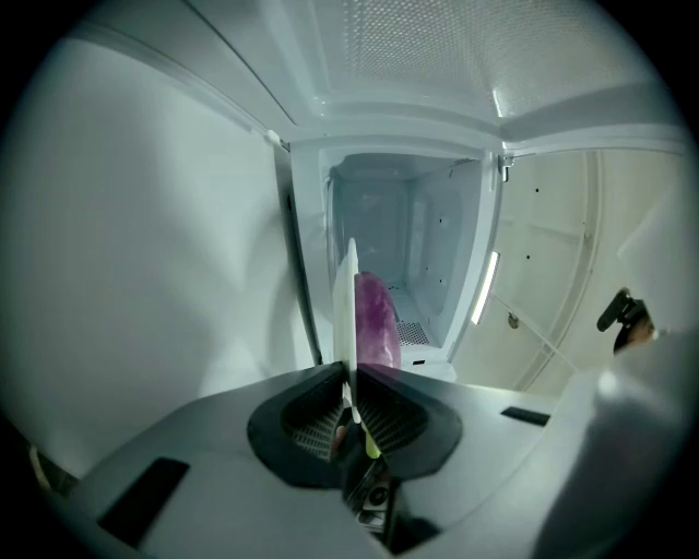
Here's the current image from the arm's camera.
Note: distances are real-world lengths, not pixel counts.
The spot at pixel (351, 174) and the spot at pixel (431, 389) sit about 38.2 centimetres from each other.
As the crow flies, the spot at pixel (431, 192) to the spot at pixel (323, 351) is 34.4 centimetres.
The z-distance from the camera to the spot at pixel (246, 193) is 10.6 centimetres.
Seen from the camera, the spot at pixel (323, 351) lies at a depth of 24.9 centimetres.
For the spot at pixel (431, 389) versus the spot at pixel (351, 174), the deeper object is the spot at pixel (351, 174).
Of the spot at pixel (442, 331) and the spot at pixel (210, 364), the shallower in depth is the spot at pixel (210, 364).
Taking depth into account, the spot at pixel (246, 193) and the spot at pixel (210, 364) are 12.0 centimetres apart.
